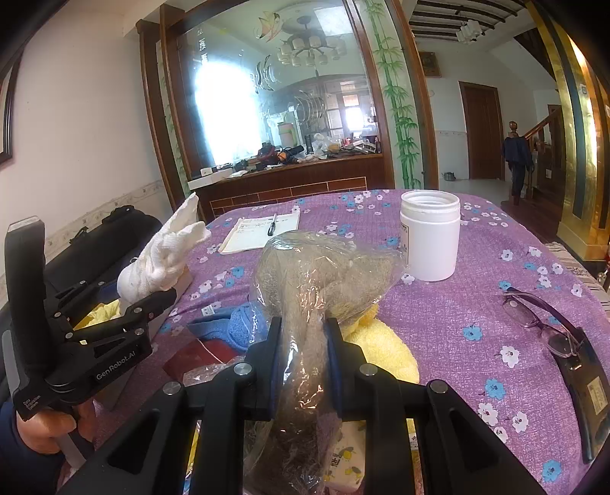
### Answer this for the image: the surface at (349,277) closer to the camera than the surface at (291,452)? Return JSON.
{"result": false}

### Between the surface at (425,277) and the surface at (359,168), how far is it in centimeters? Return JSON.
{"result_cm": 96.7}

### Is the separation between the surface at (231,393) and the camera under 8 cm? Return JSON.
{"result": true}

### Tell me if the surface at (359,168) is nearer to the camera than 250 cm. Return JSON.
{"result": true}

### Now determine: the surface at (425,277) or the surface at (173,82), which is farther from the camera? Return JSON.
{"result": "surface at (173,82)"}

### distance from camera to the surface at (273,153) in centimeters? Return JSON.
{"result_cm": 123.8}

